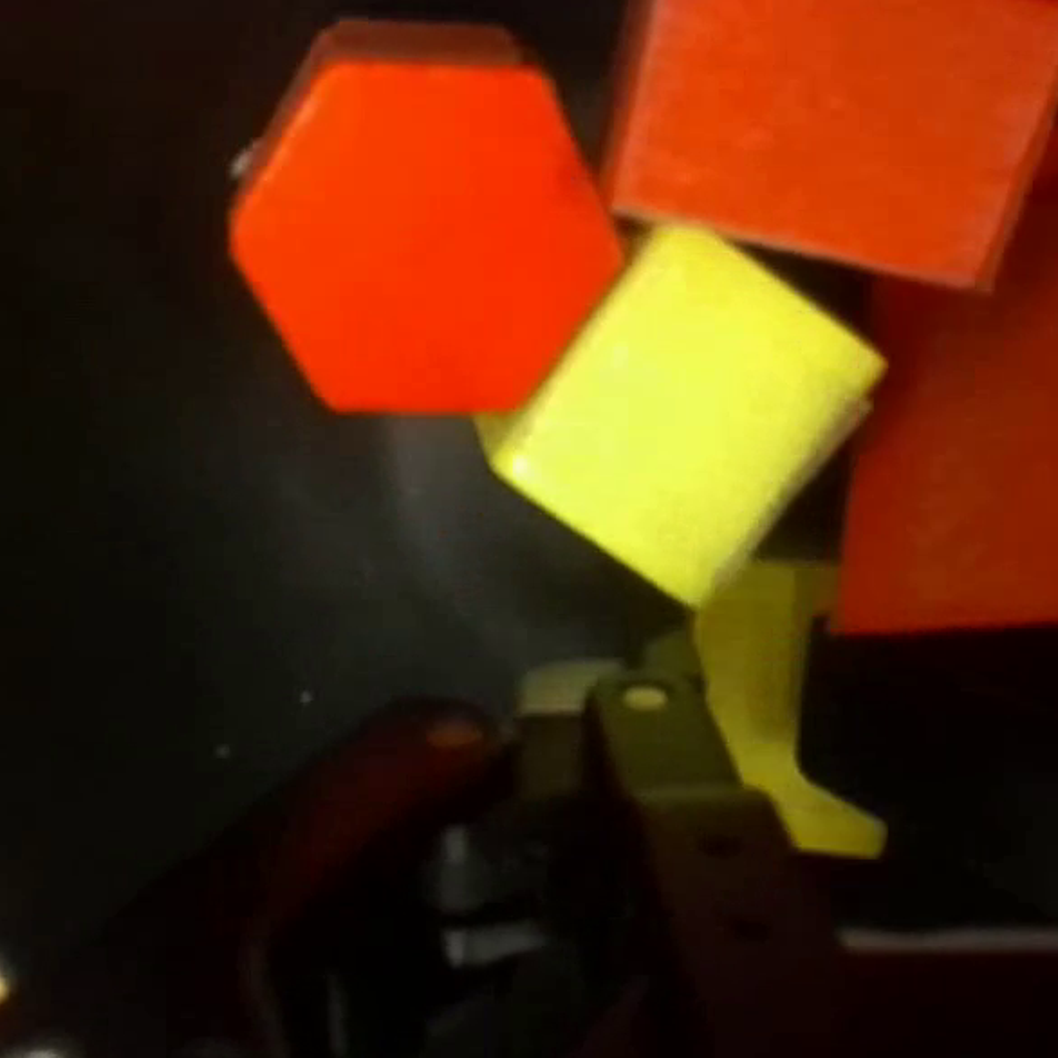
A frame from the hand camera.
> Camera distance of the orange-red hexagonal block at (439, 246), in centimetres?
about 12.8 centimetres
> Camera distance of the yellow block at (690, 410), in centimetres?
about 13.7 centimetres
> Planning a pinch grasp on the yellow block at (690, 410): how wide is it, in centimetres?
about 3.3 centimetres
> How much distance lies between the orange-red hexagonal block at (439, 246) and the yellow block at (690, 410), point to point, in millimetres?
about 31 millimetres
